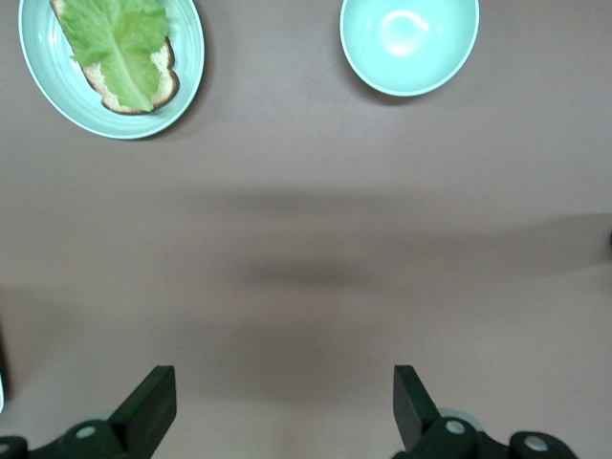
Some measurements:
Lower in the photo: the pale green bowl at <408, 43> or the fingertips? The fingertips
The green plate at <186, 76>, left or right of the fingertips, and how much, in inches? 5.1 to the left
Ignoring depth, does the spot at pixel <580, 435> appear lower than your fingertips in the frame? Yes
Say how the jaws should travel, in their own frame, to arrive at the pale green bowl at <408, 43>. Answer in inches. 4.7 to the right, then 9.8 up, then 10.4 forward
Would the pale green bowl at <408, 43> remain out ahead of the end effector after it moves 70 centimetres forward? No
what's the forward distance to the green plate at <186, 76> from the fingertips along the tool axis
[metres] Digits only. 0.279
